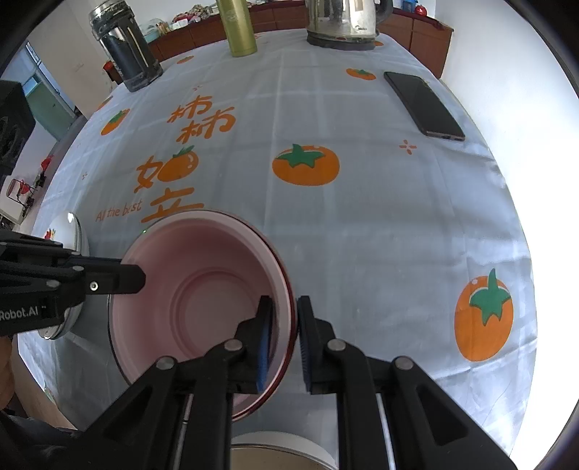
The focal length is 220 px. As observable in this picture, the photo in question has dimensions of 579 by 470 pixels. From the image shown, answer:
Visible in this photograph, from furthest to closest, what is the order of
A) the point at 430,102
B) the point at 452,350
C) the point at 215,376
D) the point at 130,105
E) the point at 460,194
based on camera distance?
the point at 130,105
the point at 430,102
the point at 460,194
the point at 452,350
the point at 215,376

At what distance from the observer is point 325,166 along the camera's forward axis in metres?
0.197

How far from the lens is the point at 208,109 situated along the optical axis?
26.5cm

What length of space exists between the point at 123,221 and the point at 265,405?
245 millimetres

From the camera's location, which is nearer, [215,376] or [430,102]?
[215,376]

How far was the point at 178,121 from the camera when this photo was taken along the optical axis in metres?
0.267

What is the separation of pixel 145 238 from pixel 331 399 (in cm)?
16.7

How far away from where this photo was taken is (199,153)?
22.9 centimetres

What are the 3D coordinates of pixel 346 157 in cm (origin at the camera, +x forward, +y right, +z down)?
(19.9, 6.2, -8.9)

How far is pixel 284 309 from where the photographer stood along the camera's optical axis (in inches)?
3.76

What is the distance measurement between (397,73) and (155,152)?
39.8 centimetres

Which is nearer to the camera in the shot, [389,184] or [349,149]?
[389,184]

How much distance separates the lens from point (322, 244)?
0.171m

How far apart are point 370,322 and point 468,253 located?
115 mm

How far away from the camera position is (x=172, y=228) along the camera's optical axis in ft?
0.400

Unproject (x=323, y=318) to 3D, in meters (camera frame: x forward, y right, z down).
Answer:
(0.152, 0.029, 0.051)

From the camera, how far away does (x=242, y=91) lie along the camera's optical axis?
270 millimetres

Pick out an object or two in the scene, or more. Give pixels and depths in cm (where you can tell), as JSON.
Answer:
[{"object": "shiny metal dish", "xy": [77, 246]}, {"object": "white bowl", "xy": [289, 447]}, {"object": "phone", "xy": [423, 105], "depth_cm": 21.2}, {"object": "pink bowl", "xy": [210, 289], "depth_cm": 15.3}, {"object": "dark red bowl", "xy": [283, 280], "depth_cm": 10.0}]
